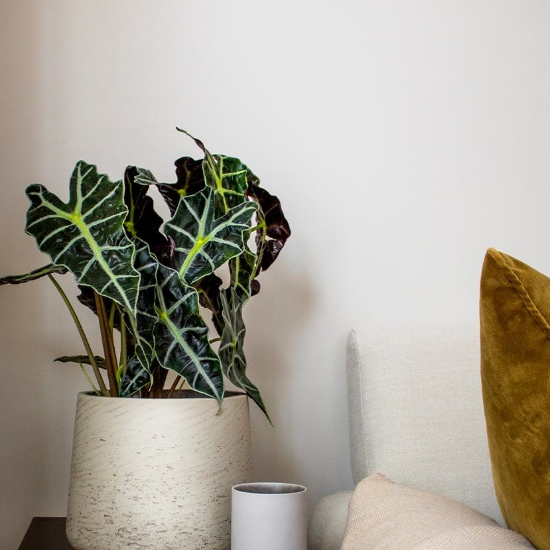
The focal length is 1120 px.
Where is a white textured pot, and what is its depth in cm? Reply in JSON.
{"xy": [156, 480], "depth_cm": 134.4}
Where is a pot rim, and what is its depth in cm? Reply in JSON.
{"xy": [164, 398], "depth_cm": 139.8}
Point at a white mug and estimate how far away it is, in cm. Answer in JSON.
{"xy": [269, 529], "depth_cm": 130.9}
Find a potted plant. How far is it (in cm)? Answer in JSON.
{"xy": [159, 350], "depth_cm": 134.7}
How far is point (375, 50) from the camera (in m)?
1.75
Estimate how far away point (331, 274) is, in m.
1.75
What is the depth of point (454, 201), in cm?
176.4
